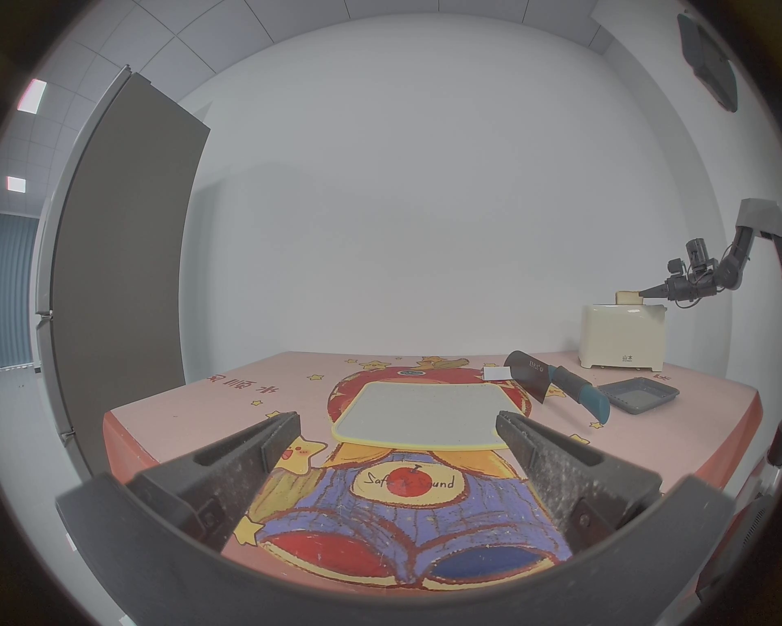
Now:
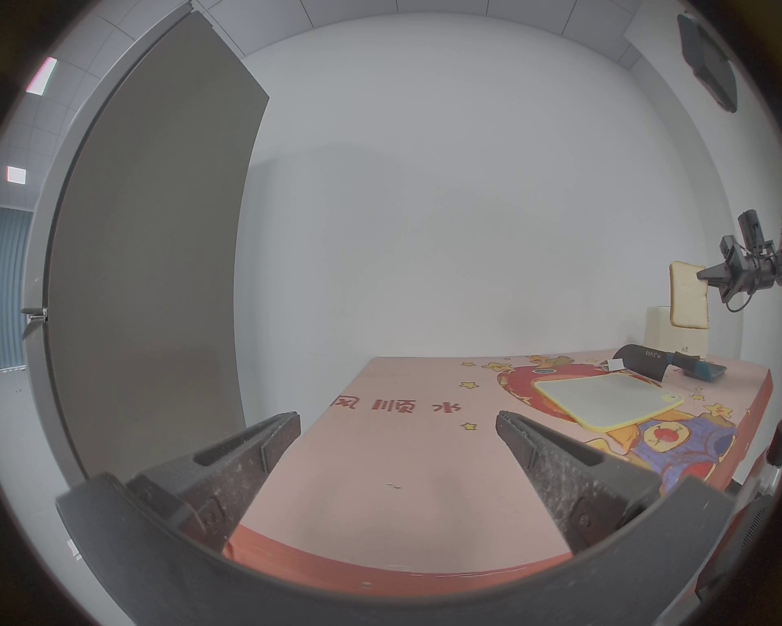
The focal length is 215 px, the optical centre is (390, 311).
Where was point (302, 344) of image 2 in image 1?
[231, 339]
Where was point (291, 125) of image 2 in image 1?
[230, 146]
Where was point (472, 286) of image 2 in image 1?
[366, 286]
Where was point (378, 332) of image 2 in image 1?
[285, 329]
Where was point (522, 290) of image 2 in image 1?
[420, 288]
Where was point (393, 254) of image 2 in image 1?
[296, 259]
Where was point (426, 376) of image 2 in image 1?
[296, 368]
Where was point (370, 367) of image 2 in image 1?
[265, 359]
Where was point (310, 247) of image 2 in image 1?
[236, 256]
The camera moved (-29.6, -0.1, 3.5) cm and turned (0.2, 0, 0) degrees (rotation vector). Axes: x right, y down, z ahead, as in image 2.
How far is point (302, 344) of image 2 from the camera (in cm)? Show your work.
In image 1: (231, 339)
Lens distortion: too large to triangulate
Depth ≈ 61.2 cm
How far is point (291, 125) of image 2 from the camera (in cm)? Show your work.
In image 1: (230, 146)
Lens distortion: too large to triangulate
Depth ≈ 58.5 cm
